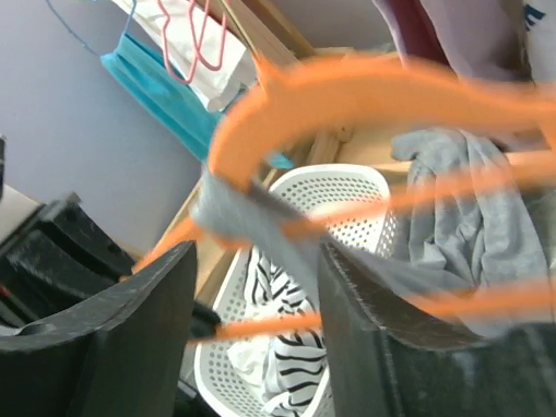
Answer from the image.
The grey strap at (240, 205) appears at a camera distance of 0.182 meters.
When the spot at (164, 81) and the spot at (186, 47) are compared by camera distance, the farther is the spot at (164, 81).
From where the picture was taken, the spot at (98, 206) is about 0.865 meters away.
A straight line from the spot at (47, 82) to the grey strap at (240, 205) would be 0.770 meters long.
Measured from the camera, the spot at (265, 222) is 0.186 meters away.
